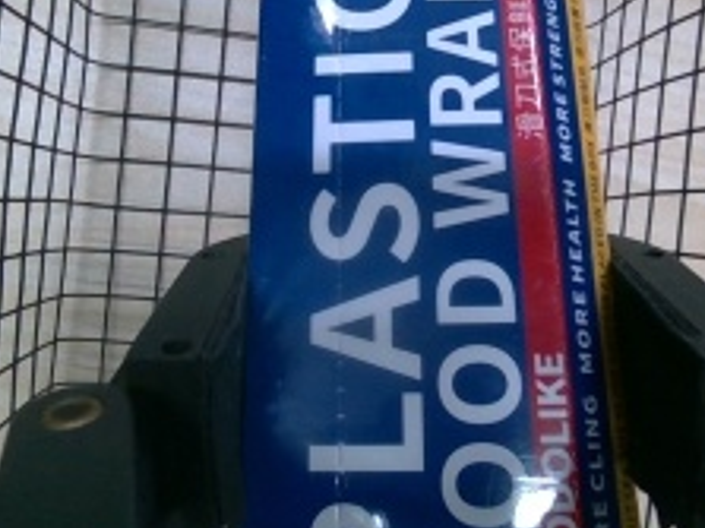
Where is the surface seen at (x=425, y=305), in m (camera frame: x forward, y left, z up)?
(0.079, -0.008, -0.005)

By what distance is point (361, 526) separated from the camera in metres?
0.074

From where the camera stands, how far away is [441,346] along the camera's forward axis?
7.8 centimetres

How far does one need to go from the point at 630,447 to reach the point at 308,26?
0.213 feet

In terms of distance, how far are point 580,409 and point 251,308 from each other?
39mm

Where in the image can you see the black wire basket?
[23, 150]

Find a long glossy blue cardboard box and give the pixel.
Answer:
(425, 229)

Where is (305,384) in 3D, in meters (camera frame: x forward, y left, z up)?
(0.078, 0.005, -0.013)

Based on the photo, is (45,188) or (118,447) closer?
(118,447)

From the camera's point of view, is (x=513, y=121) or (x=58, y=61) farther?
(x=58, y=61)

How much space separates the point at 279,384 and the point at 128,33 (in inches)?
5.95

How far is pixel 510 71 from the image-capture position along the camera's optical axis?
3.33 inches

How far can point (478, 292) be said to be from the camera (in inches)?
3.11

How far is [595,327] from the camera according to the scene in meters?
0.081

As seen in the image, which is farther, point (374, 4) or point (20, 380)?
point (20, 380)

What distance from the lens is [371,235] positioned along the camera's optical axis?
80 mm

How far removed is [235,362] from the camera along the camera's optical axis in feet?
0.252

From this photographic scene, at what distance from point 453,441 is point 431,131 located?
36 mm

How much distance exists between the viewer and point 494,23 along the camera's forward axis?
0.282ft
